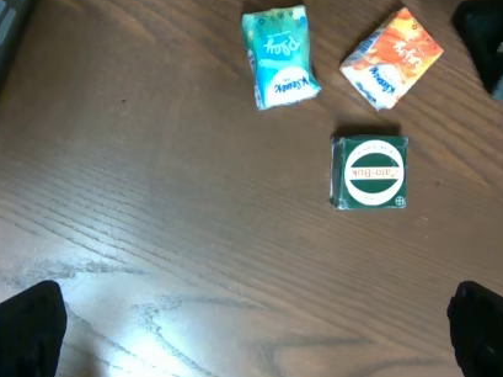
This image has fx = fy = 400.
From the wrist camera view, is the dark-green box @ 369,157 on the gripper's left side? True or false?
False.
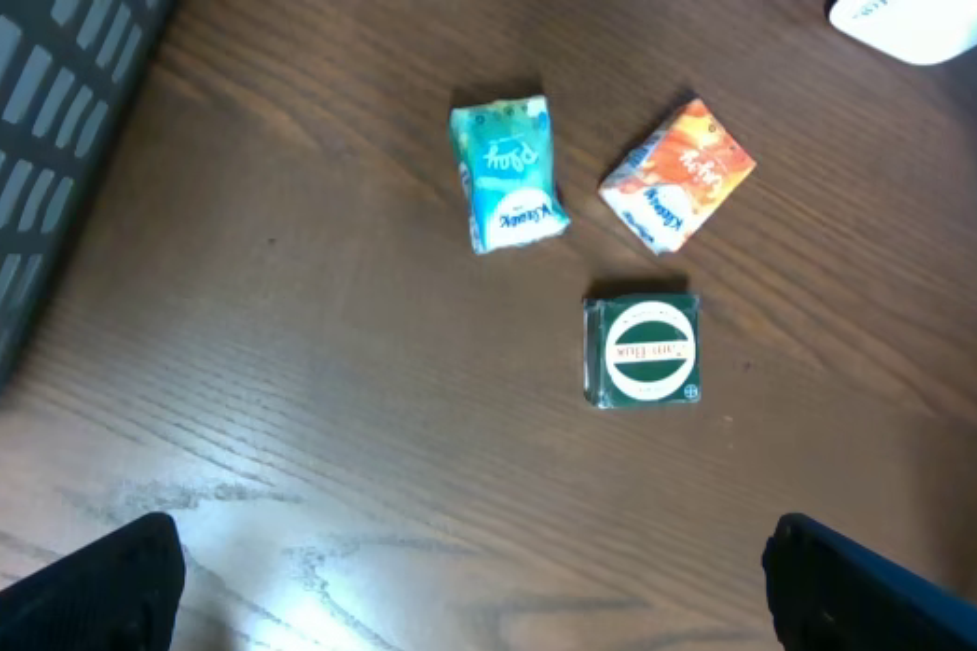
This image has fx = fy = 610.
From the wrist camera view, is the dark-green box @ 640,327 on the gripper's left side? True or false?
False.
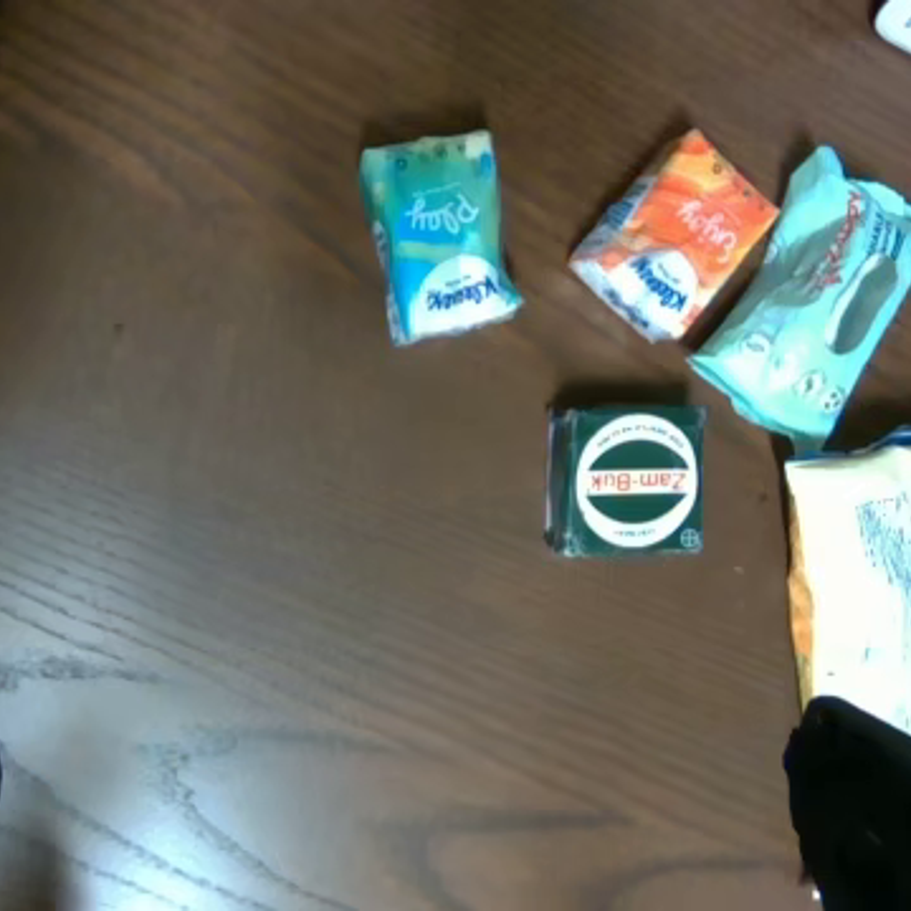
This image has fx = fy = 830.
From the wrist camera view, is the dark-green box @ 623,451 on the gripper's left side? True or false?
False.
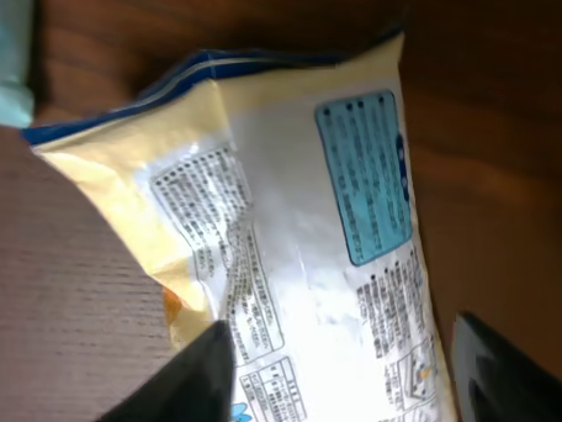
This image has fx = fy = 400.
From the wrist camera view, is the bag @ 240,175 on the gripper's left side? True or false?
True.
